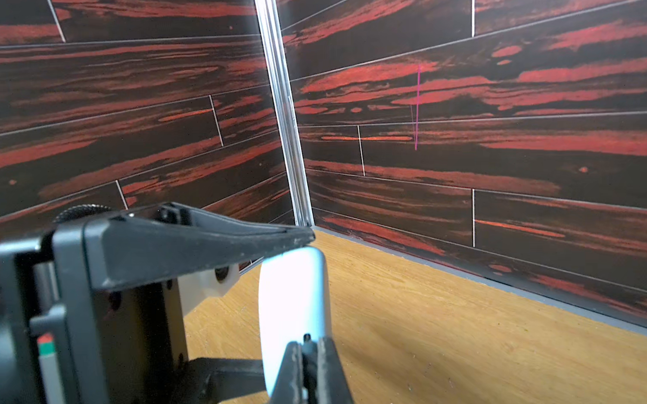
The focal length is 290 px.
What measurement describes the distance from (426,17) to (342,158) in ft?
1.007

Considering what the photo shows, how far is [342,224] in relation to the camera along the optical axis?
0.760 meters

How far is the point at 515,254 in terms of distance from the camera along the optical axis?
500 millimetres

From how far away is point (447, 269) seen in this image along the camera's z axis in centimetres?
58.8

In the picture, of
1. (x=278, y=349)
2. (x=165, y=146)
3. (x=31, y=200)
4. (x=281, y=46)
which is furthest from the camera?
(x=281, y=46)

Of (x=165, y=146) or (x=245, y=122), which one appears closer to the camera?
(x=165, y=146)

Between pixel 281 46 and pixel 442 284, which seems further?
pixel 281 46

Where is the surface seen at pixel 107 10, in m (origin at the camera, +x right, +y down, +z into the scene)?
(-0.375, -0.310, 0.459)

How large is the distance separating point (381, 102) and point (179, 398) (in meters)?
0.536

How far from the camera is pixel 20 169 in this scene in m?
0.418

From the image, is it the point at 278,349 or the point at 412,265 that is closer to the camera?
the point at 278,349

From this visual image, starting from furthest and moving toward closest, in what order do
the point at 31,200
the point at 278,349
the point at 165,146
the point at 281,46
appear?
the point at 281,46, the point at 165,146, the point at 31,200, the point at 278,349

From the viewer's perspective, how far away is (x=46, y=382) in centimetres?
8.2

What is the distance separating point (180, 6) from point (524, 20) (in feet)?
1.917

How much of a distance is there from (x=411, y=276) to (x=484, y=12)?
0.417 m

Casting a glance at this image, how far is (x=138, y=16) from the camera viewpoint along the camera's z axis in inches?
19.52

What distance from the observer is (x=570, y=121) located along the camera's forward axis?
0.393m

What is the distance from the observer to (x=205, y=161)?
0.638m

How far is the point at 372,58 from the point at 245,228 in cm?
50.2

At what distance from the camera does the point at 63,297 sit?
8.1 centimetres

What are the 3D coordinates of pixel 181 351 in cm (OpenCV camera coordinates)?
(-7.3, 7.1, 14.4)

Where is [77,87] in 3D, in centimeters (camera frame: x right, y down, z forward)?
(-41.7, -18.1, 45.0)

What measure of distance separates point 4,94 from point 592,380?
862 millimetres
